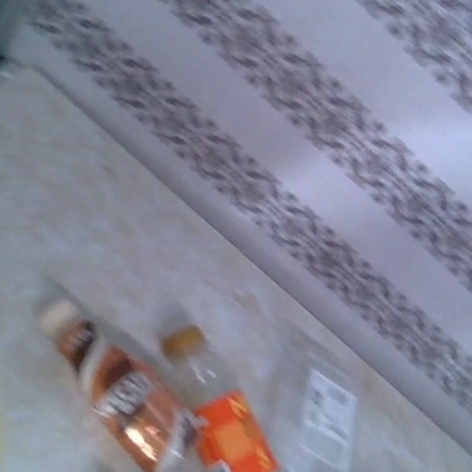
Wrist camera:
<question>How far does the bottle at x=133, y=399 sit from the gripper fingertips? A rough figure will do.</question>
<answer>0.39m</answer>
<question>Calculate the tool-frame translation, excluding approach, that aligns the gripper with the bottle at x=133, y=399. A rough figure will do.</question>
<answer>left 0.09m; down 0.27m</answer>
